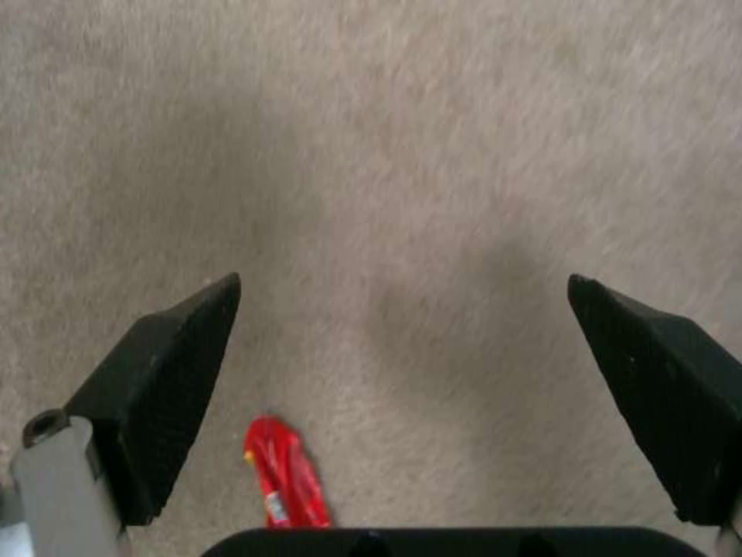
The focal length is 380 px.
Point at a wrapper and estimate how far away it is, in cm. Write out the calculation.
Location: (285, 474)
Edges: (260, 483), (313, 465)
Size in the image = sqrt((313 - 260)^2 + (483 - 465)^2) = 56 px
True size ≈ 3.1 cm
Depth = focal length * true size / size in the image = 380 * 3.1 / 56 = 21.0 cm
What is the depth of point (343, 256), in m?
0.249
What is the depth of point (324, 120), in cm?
26.3
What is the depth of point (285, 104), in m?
0.262
